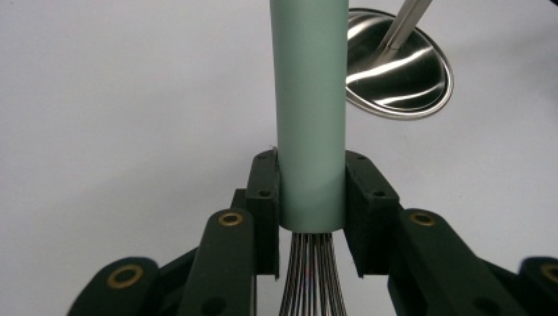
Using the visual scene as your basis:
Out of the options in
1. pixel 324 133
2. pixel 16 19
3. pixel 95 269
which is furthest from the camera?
pixel 16 19

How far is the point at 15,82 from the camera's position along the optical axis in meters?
0.208

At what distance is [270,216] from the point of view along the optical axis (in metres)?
0.076

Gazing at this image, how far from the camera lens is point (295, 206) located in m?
0.089

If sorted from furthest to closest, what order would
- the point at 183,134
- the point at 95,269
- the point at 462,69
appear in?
1. the point at 462,69
2. the point at 183,134
3. the point at 95,269

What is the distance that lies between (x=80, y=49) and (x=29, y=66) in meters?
0.037

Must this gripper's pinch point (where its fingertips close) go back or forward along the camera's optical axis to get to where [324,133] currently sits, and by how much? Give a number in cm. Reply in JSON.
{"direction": "back", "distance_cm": 3.0}

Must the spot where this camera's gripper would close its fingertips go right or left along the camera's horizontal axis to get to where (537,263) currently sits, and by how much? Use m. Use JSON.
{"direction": "right", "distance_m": 0.045}

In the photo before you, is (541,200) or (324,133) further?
(541,200)

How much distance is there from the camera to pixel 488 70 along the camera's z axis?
305 millimetres

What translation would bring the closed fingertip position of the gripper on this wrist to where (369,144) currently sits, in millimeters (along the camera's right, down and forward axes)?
(64, -19, 122)

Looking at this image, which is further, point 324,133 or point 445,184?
point 445,184

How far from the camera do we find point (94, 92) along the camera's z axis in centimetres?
21.5

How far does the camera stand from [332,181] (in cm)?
8.7

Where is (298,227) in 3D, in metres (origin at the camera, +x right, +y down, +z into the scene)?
(0.006, 0.022, 0.090)

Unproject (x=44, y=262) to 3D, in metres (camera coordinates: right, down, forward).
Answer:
(-0.133, 0.059, 0.160)

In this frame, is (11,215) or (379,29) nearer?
(11,215)

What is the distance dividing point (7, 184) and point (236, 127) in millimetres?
149

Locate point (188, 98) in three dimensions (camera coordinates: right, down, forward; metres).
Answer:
(-0.072, -0.048, 0.227)

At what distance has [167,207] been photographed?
0.608ft

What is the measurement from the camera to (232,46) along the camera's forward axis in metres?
0.259

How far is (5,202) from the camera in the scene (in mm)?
171

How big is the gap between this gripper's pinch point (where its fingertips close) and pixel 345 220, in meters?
0.027

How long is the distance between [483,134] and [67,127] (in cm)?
34.2

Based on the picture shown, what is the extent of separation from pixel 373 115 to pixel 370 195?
0.625 ft

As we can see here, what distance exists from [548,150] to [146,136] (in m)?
0.351

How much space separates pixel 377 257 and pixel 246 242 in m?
0.039
